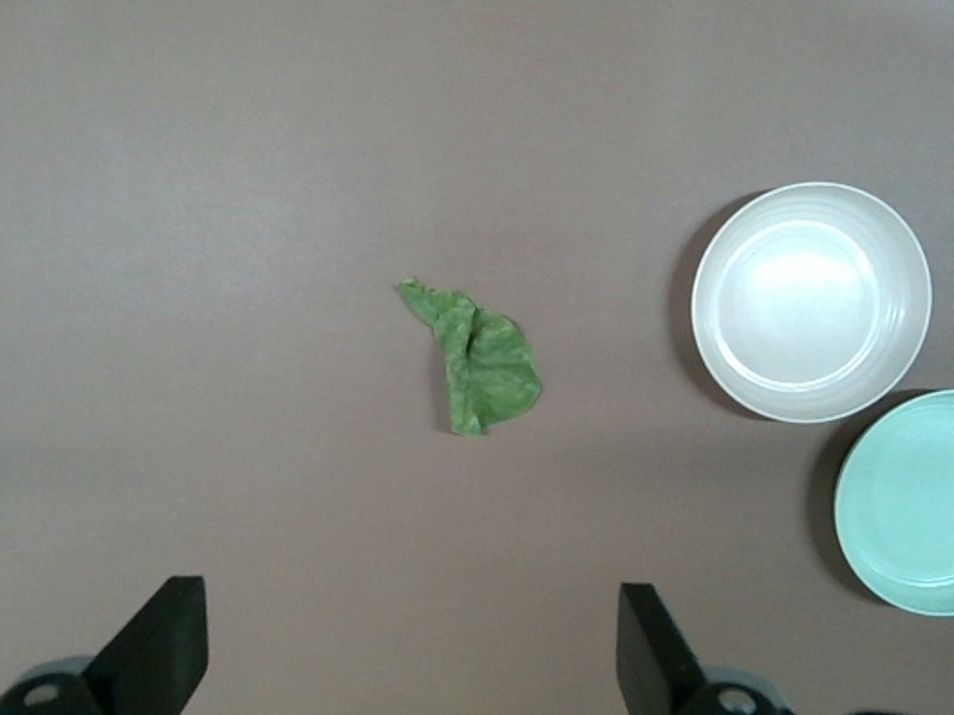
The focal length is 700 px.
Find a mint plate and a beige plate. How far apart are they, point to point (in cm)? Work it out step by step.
Mint plate: at (935, 501), depth ≈ 60.9 cm
Beige plate: at (812, 300), depth ≈ 59.0 cm
Difference in the image plane ≈ 21.1 cm
Depth difference = 60.9 - 59.0 = 1.9 cm
Distance = √(difference in the image plane² + depth difference²) = √(21.1² + 1.9²) = 21.2 cm
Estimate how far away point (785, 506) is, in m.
0.615
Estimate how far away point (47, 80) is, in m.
0.576
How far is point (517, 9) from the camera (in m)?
0.572
